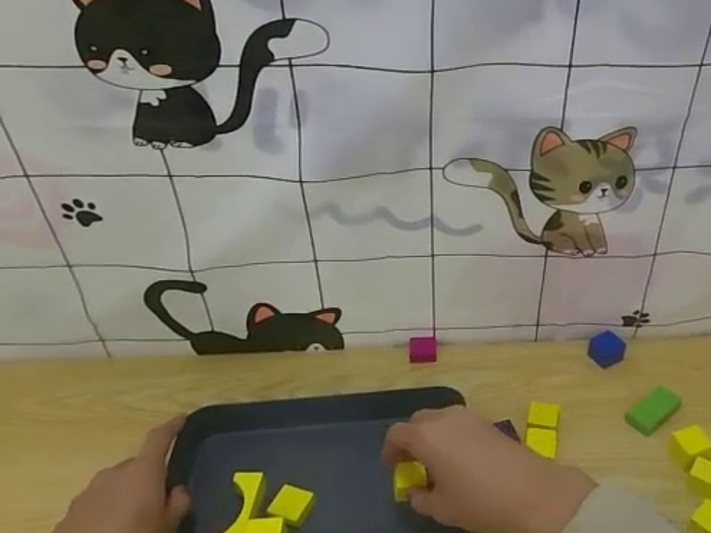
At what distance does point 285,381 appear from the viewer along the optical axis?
2.590 ft

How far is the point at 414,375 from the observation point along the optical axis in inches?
30.14

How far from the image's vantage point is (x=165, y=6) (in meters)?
0.537

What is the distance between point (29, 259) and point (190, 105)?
255 mm

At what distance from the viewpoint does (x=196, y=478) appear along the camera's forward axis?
0.686m

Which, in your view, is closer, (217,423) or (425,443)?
(425,443)

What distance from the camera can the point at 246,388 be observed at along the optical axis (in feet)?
2.574

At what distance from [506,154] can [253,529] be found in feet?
1.354

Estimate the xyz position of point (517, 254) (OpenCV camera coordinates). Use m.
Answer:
(0.168, -0.013, 0.696)

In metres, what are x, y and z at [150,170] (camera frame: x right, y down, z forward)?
(-0.175, -0.096, 0.648)

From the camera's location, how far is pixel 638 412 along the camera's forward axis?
681 mm

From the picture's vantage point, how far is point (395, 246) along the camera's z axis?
2.299ft

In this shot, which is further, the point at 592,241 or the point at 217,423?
the point at 217,423

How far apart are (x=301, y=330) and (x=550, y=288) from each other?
28.0 cm

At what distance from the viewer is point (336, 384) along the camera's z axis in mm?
776

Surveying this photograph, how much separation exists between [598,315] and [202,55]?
503mm

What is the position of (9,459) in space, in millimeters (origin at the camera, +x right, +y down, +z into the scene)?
(-308, 193, 736)

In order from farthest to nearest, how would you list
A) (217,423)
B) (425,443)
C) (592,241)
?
(217,423) → (592,241) → (425,443)

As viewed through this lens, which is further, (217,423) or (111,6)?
(217,423)

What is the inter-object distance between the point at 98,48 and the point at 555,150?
38.4 centimetres

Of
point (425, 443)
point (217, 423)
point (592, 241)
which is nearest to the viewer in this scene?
point (425, 443)

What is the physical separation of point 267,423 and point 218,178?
281 millimetres

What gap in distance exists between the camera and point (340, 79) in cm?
57.7
